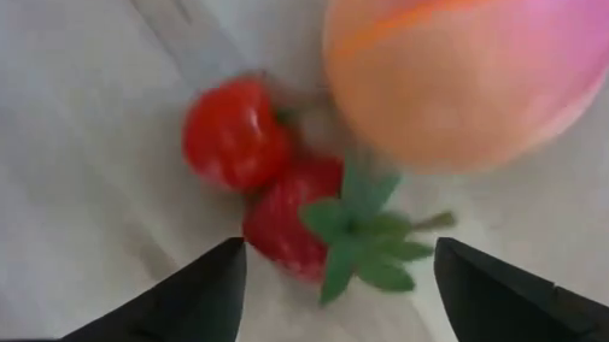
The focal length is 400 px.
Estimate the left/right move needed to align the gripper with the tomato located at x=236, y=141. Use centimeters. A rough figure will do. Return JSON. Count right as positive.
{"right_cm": -3}
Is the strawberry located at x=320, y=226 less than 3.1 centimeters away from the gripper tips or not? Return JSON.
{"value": true}
